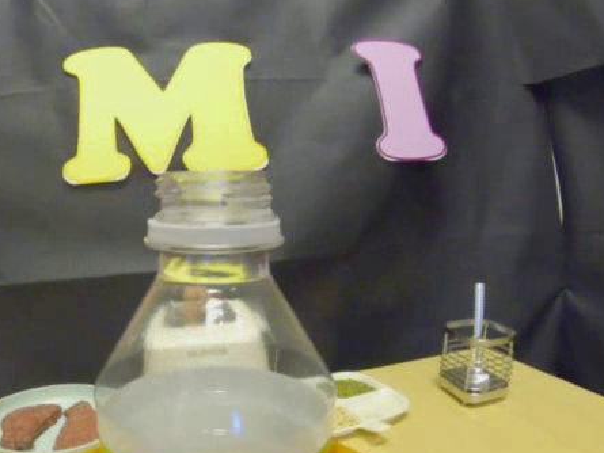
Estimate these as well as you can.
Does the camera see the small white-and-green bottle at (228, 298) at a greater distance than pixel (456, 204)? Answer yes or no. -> I don't see the small white-and-green bottle anywhere in the frame.
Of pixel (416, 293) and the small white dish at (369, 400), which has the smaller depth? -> The small white dish at (369, 400).
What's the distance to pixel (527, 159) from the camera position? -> Somewhere near 91.7 centimeters.
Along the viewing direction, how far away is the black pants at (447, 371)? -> No black pants in view, so I can't say.
